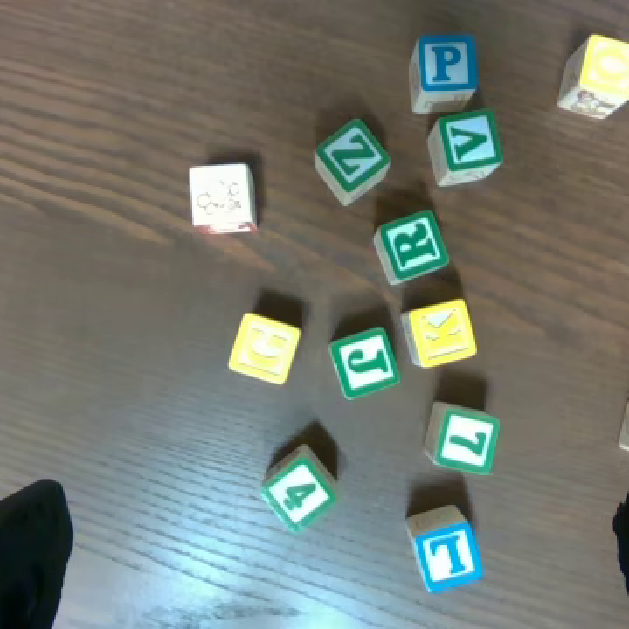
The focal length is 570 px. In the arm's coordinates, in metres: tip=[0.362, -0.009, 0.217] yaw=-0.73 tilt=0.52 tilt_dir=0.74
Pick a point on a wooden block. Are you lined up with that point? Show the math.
Wooden block: pixel (462, 435)
Spot straight below the gripper: (313, 399)
Error right in the image ≈ 0.076 m
Error up in the image ≈ -0.016 m
Image right, in the arm's axes = (cos(yaw), sin(yaw)) = (cos(-0.73), sin(-0.73)) = (0.745, -0.667)
Image up, in the arm's axes = (-sin(yaw), cos(yaw)) = (0.667, 0.745)
Move = error right * image right + error up * image up = 0.076 * (0.745, -0.667) + (-0.016) * (0.667, 0.745) = (0.046, -0.063) m
Target = tip + move = (0.362, -0.009) + (0.046, -0.063) = (0.408, -0.072) m
Distance to move = sqrt(0.046^2 + (-0.063)^2) = 0.078 m
Lined up (within 0.02 m)? 0.078 >= 0.02, so no
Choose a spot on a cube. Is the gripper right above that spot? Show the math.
Cube: pixel (442, 535)
Spot straight below the gripper: (313, 399)
Error right in the image ≈ 0.067 m
Error up in the image ≈ -0.066 m
Image right, in the arm's axes = (cos(yaw), sin(yaw)) = (cos(-0.73), sin(-0.73)) = (0.745, -0.667)
Image up, in the arm's axes = (-sin(yaw), cos(yaw)) = (0.667, 0.745)
Move = error right * image right + error up * image up = 0.067 * (0.745, -0.667) + (-0.066) * (0.667, 0.745) = (0.006, -0.094) m
Target = tip + move = (0.362, -0.009) + (0.006, -0.094) = (0.368, -0.103) m
Distance to move = sqrt(0.006^2 + (-0.094)^2) = 0.094 m
Lined up (within 0.02 m)? 0.094 >= 0.02, so no
